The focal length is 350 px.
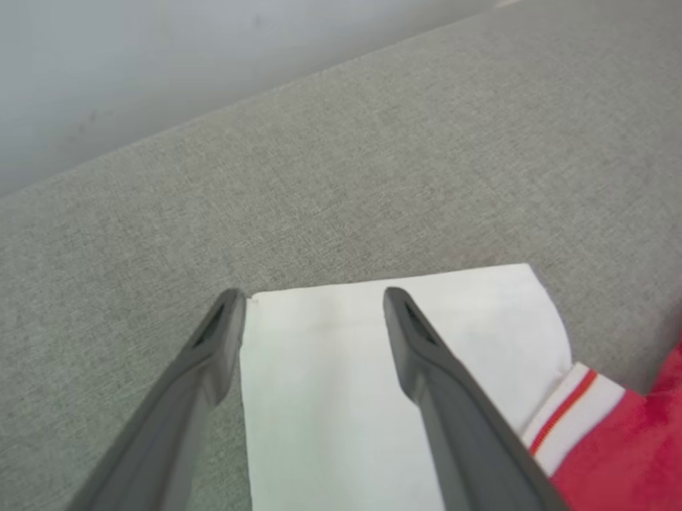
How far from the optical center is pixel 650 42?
0.30 m

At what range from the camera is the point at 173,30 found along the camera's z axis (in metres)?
0.26

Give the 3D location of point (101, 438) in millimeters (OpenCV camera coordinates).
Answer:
(-87, 67, 118)

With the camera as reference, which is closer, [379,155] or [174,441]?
[174,441]

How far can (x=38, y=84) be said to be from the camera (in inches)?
9.05

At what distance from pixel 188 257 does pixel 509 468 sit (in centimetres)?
13.8

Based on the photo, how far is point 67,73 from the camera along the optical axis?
0.774ft

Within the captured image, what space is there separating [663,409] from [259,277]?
0.591 ft

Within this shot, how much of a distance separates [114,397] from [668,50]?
1.510ft

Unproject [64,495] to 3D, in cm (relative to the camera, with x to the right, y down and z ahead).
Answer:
(-9.5, 8.4, 11.0)

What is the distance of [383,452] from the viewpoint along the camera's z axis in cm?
13.2

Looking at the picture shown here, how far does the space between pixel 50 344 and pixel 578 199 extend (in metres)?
0.27

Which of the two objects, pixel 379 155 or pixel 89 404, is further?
pixel 379 155

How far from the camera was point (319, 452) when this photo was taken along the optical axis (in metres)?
0.13

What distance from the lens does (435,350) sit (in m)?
0.08

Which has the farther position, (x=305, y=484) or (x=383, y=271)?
(x=383, y=271)

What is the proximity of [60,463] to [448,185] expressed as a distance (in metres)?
0.21

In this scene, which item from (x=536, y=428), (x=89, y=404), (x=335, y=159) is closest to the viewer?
(x=89, y=404)

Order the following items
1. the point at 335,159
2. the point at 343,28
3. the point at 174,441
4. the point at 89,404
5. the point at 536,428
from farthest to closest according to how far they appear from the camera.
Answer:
the point at 343,28 → the point at 335,159 → the point at 536,428 → the point at 89,404 → the point at 174,441

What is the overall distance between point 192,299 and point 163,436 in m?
0.09

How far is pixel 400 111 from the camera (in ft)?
0.69

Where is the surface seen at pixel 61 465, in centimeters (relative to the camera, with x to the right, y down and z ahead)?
(-9.9, 7.5, 11.3)

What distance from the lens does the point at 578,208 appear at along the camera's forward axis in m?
0.20
